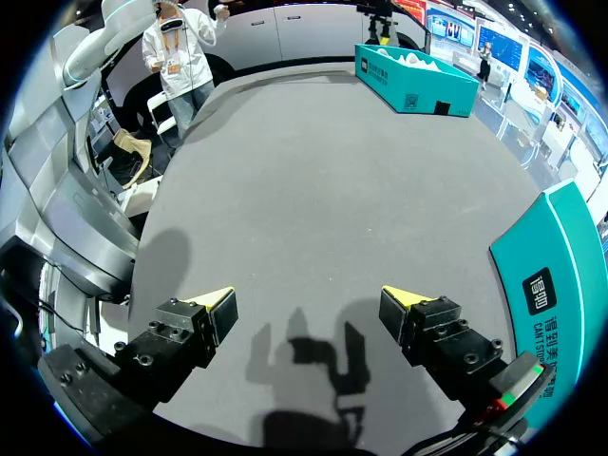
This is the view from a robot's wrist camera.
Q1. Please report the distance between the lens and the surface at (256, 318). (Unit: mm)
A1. 217 millimeters

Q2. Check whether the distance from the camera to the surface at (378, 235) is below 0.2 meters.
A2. no

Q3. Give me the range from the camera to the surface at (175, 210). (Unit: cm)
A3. 33.1 centimeters

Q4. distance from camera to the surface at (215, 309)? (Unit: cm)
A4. 8.1 centimeters

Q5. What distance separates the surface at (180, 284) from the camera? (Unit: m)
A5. 0.246 meters

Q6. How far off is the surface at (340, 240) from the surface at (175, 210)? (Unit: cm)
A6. 31.1 centimeters

